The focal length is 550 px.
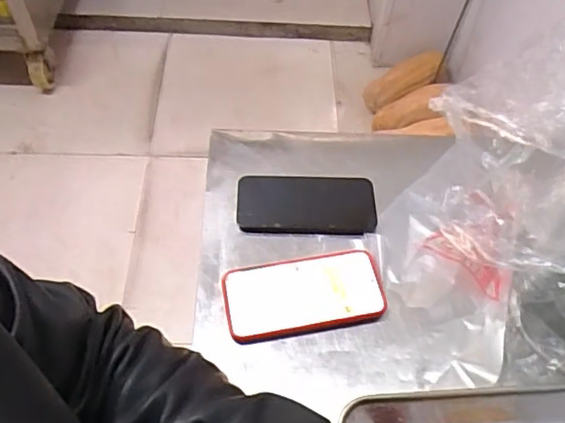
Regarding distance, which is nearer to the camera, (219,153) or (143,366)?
(143,366)

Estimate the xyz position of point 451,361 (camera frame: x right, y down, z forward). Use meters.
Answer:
(0.167, 0.147, 0.534)

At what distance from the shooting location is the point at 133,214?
4.983ft

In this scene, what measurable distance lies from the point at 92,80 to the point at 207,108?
1.369 feet

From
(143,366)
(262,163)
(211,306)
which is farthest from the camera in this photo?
(262,163)

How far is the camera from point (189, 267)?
1.528m

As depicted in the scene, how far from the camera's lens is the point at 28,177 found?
1.594 m

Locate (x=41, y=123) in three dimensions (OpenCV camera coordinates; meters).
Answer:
(-0.749, -0.273, 1.726)

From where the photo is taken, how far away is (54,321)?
11.74 inches

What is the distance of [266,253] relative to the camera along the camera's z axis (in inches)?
23.41

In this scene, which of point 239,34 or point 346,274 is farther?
point 239,34

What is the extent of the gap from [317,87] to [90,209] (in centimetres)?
77.9

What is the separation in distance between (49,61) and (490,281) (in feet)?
5.216

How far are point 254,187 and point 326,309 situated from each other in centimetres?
17.4

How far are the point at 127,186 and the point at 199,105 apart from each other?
37.1 centimetres

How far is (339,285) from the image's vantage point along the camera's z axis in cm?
56.2

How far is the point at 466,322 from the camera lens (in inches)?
22.08

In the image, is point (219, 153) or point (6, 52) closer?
point (219, 153)

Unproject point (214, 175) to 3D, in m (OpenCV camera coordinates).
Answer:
(-0.081, -0.043, 0.651)

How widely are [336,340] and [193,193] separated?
108.6 centimetres

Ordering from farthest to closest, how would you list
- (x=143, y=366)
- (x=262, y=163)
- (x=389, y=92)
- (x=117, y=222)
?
1. (x=389, y=92)
2. (x=117, y=222)
3. (x=262, y=163)
4. (x=143, y=366)

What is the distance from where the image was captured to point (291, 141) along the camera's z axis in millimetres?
708

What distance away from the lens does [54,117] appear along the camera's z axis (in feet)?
5.692
